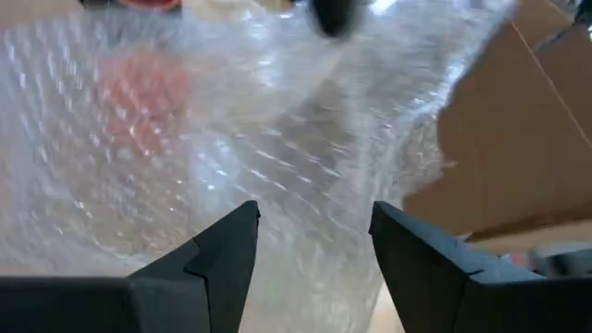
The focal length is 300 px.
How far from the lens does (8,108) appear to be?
0.275m

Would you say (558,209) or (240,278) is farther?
(558,209)

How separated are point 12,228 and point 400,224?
313 mm

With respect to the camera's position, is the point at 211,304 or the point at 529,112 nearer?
the point at 211,304

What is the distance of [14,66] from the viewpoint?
289 mm

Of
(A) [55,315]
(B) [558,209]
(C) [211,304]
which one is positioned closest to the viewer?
(A) [55,315]

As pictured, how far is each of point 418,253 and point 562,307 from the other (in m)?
0.034

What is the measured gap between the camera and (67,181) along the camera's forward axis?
27.4cm

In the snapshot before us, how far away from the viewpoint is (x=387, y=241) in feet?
0.293

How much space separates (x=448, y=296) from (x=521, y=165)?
223mm

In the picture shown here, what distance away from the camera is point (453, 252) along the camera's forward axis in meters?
0.065

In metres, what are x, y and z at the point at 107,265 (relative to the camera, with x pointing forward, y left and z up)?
(0.266, 0.169, -0.087)

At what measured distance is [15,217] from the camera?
249 mm

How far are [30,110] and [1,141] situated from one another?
36 millimetres

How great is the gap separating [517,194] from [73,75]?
1.396ft

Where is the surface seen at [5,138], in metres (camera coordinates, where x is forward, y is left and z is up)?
(0.268, 0.263, 0.027)

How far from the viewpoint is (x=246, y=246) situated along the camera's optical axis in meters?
0.086

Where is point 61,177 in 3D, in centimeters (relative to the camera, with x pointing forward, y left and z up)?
(27.3, 21.6, -0.9)

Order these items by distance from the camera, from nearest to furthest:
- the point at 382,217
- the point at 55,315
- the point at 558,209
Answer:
the point at 55,315 → the point at 382,217 → the point at 558,209

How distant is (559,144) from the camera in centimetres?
21.3

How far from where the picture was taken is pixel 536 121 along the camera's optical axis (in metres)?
0.226

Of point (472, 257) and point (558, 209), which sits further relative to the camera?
point (558, 209)

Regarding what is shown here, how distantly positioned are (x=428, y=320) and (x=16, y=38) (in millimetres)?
423
